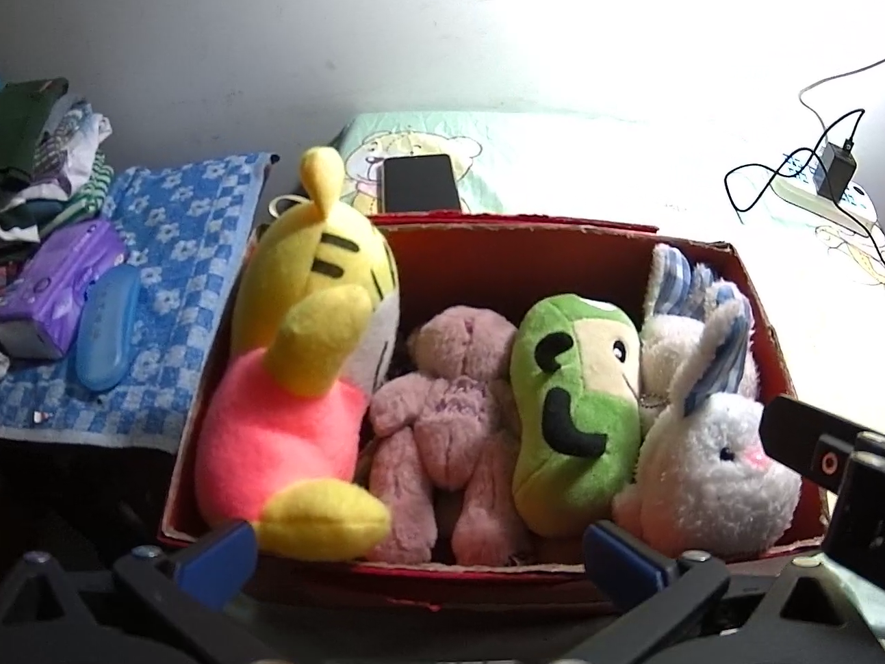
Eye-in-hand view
Question: Is the claim 'the green frog plush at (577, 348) is not on the left side of the photo' correct?
(A) yes (B) no
Answer: (A)

Question: Ranked by vertical place in the image, with rank 1 nearest the top edge, which of the green frog plush or the white plush rabbit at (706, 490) has the higher-numbered rank?
(A) the green frog plush (B) the white plush rabbit
Answer: (B)

